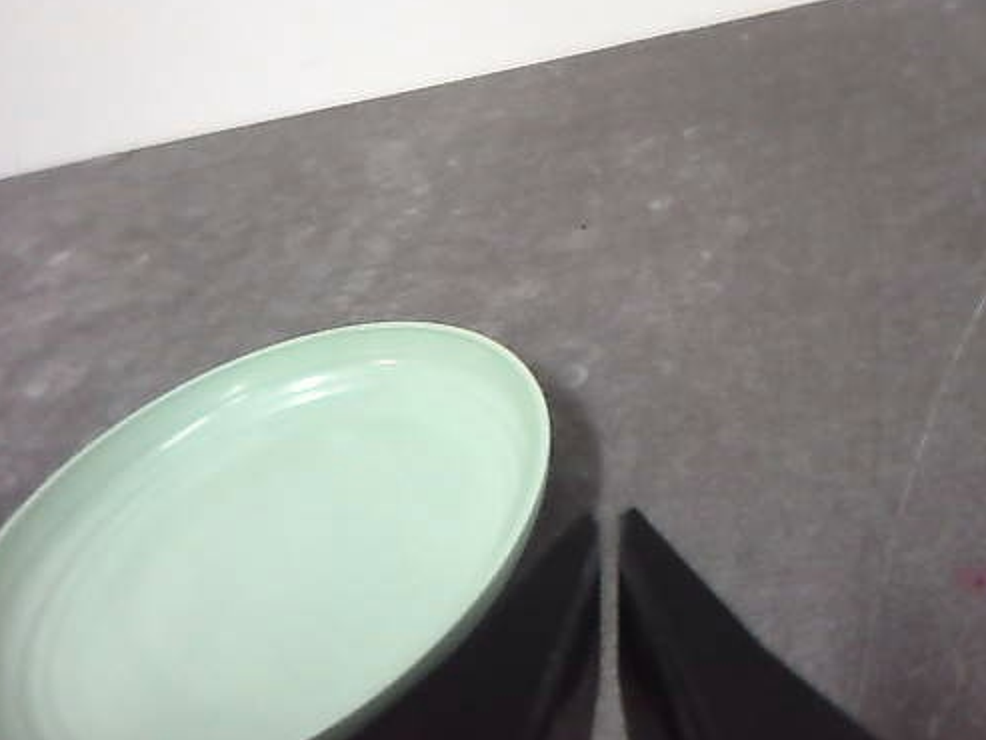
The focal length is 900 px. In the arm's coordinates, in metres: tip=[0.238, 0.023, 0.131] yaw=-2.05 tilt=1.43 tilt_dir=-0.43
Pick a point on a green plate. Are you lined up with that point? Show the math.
Green plate: pixel (251, 557)
Spot straight below the gripper: below the picture
Gap right in the picture ≈ -0.157 m
Gap up in the picture ≈ 0.138 m
Picture right, in the arm's axes = (cos(yaw), sin(yaw)) = (cos(-2.05), sin(-2.05)) = (-0.461, -0.887)
Picture up, in the arm's axes = (-sin(yaw), cos(yaw)) = (0.887, -0.461)
Move = gap right · picture right + gap up · picture up = -0.157 · (-0.461, -0.887) + 0.138 · (0.887, -0.461) = (0.195, 0.076) m
Goal = tip + move = (0.238, 0.023) + (0.195, 0.076) = (0.433, 0.099) m
Length of the move = √(0.195² + 0.076²) = 0.209 m
Lined up (within 0.02 m)? 0.209 ≥ 0.02, so no
